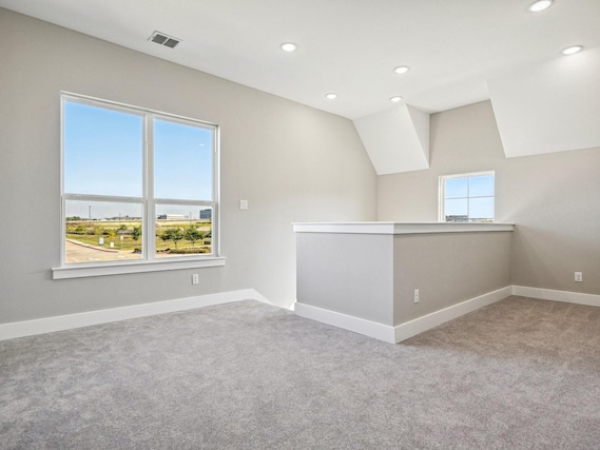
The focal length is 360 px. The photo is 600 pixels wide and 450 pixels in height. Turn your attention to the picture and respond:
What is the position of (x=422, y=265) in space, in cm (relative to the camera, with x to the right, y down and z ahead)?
(109, 36, 324)

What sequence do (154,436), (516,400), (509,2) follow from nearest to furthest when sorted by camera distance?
(154,436) → (516,400) → (509,2)

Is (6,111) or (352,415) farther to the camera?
(6,111)

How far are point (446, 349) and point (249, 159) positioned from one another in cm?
313

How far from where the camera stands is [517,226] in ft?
16.5

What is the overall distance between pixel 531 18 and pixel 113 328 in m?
4.58

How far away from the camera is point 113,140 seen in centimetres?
357

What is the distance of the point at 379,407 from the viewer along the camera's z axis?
6.22 feet

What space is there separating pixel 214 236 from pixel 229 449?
303 cm

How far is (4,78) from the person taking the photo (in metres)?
2.91

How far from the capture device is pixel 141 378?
86.8 inches

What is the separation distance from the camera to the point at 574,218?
179 inches

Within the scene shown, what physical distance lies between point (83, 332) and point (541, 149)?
18.6ft

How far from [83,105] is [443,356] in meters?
3.86

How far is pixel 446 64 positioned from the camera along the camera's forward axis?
4.00 metres

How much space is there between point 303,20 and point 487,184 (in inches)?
147

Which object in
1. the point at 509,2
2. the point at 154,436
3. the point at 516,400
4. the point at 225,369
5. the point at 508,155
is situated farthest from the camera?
the point at 508,155

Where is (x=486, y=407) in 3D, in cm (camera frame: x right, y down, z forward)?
(98, 96, 191)

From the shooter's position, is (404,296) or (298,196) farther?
(298,196)

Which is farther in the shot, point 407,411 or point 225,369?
point 225,369

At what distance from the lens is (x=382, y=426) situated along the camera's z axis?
1723 millimetres

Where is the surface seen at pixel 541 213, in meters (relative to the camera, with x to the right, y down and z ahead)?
(3.17, -0.15, 4.81)

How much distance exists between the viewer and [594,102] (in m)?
4.12
